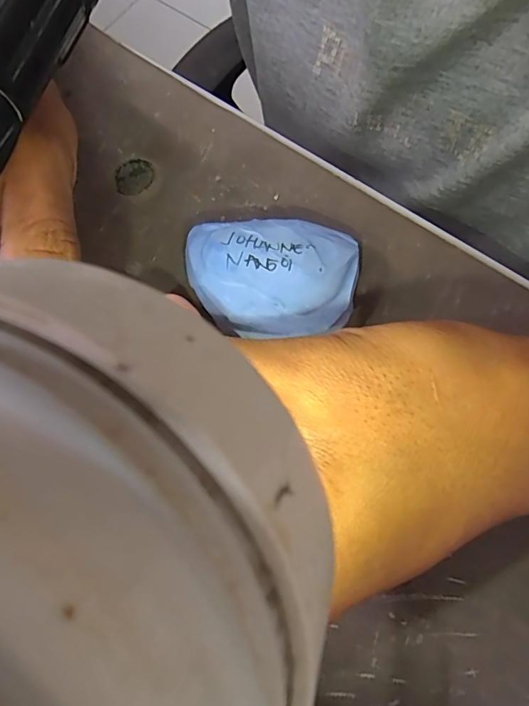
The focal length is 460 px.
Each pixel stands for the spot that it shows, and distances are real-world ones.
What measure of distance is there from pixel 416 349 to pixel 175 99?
0.178 m

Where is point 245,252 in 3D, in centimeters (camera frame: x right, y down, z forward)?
(-0.6, -3.5, 15.6)

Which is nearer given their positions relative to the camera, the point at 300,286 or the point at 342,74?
the point at 300,286

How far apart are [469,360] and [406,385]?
0.015 meters

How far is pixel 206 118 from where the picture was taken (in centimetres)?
20.8

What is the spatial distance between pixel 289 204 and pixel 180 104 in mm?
74

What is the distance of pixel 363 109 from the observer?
212 millimetres

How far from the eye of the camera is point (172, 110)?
0.211 metres

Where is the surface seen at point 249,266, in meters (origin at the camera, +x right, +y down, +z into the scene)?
(-0.005, -0.029, 0.154)

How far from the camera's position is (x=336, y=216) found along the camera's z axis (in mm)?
193

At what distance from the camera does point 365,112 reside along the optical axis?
21.3 cm

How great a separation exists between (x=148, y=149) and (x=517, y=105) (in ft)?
0.502

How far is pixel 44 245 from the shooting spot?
118 mm

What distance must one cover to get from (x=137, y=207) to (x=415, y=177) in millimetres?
143

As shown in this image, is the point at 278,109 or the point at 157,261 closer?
the point at 157,261

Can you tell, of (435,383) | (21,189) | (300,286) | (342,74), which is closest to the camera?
(435,383)

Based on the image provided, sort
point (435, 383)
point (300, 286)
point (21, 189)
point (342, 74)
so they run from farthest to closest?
point (342, 74), point (300, 286), point (21, 189), point (435, 383)

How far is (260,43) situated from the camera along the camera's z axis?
0.257 m

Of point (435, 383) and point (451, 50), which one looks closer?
point (435, 383)

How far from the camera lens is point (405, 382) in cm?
10.0

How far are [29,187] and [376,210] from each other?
132mm

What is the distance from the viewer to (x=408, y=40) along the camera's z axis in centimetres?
16.8

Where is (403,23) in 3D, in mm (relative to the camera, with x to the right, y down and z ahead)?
(52, -122, 165)
